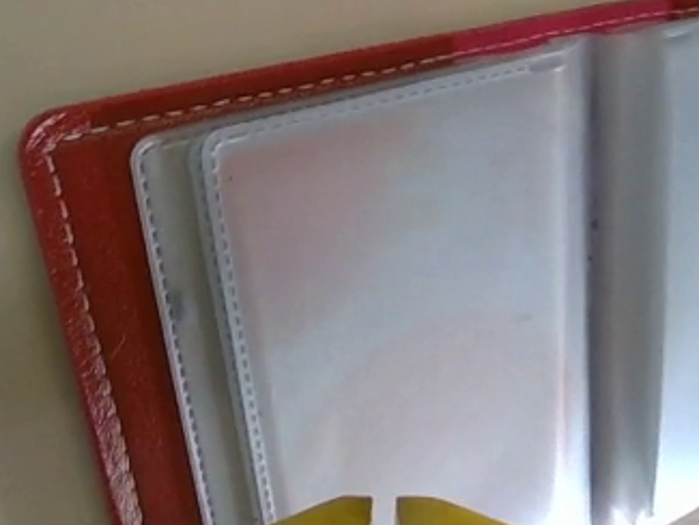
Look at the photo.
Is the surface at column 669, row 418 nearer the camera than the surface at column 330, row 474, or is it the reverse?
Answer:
the surface at column 330, row 474
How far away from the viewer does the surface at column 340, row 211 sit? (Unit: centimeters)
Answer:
around 11.0 cm
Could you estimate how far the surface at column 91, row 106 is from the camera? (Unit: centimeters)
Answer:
around 9.8 cm
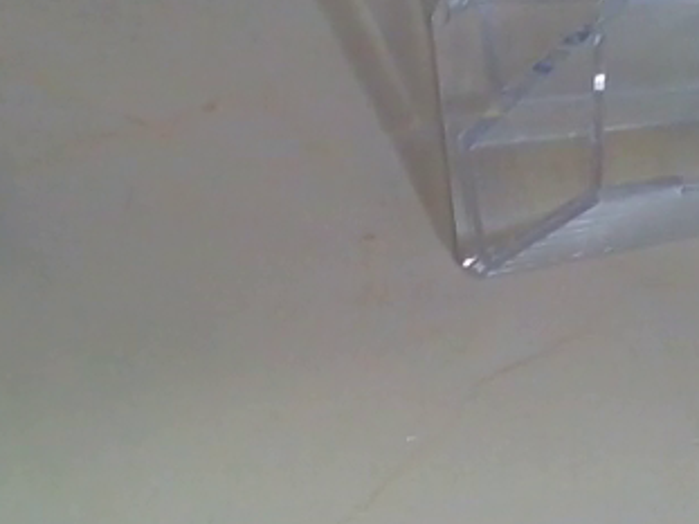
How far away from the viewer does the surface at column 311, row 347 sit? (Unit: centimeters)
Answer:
around 18.2 cm
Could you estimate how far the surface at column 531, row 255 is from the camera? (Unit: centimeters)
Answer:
around 20.3 cm
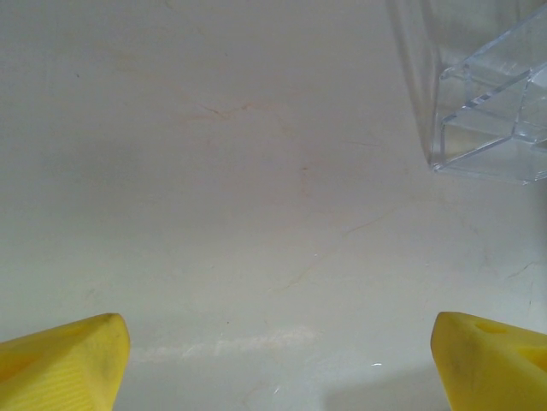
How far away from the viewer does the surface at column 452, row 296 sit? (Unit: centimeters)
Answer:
around 23.2 cm
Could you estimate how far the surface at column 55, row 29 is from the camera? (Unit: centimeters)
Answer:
around 11.6 cm
